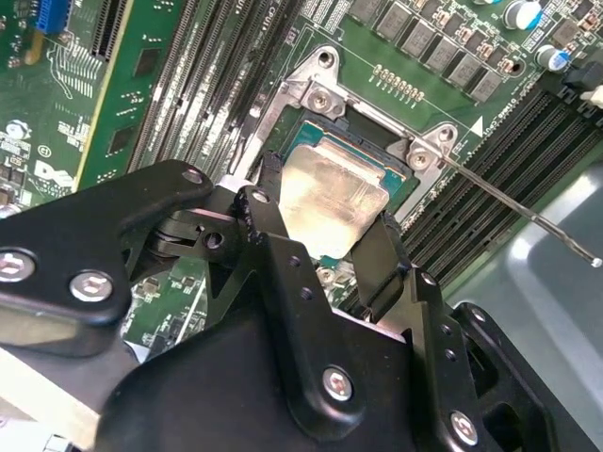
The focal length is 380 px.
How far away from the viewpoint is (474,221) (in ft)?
0.554

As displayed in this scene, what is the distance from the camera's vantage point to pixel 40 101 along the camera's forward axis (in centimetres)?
14.1

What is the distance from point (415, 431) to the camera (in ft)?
0.223

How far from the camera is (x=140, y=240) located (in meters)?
0.086

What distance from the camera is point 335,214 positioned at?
14.7cm

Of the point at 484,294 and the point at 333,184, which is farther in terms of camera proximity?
the point at 484,294

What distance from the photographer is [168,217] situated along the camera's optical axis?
0.318 feet

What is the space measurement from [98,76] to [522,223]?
18.8 centimetres

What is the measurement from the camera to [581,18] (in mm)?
125

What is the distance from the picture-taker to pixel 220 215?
0.343 feet

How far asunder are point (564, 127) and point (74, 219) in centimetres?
16.7

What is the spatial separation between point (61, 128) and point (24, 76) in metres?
0.021

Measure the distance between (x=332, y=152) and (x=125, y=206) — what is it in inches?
3.04

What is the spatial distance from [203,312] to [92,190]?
0.137 m

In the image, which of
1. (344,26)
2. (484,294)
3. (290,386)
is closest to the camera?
(290,386)

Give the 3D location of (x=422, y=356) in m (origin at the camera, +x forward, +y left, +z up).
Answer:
(0.082, -0.027, -0.029)

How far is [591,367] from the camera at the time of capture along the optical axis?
0.418ft

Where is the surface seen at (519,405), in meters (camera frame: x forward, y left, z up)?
(0.088, -0.053, -0.043)

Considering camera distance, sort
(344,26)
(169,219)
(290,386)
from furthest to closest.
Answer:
(344,26) → (169,219) → (290,386)

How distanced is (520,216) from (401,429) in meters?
0.134

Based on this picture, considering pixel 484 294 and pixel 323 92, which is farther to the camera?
pixel 484 294

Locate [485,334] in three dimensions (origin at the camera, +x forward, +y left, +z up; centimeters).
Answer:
(10.4, -5.2, -3.1)

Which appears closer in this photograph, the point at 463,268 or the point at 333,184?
the point at 333,184
